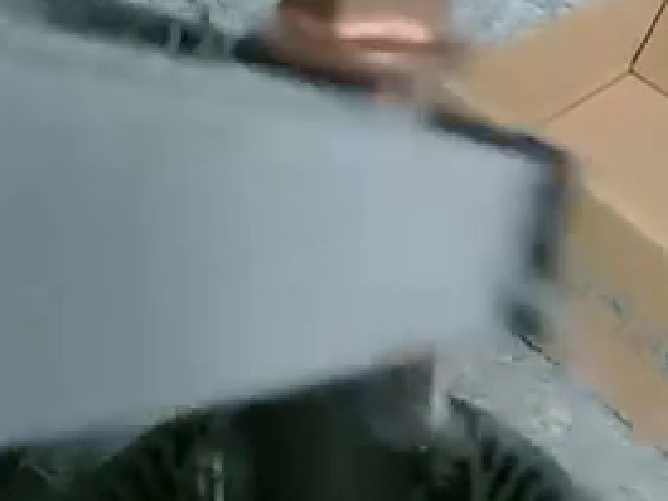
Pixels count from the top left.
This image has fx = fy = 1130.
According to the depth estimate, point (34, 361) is 6.4 cm from the camera.
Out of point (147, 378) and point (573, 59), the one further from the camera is point (573, 59).
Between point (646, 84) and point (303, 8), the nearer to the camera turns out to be point (303, 8).
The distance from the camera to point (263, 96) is 7.4 cm.
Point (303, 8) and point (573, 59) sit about 27.2 cm from each other.
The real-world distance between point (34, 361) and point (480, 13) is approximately 37.2 cm.
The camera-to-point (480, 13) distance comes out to 41.6 cm.
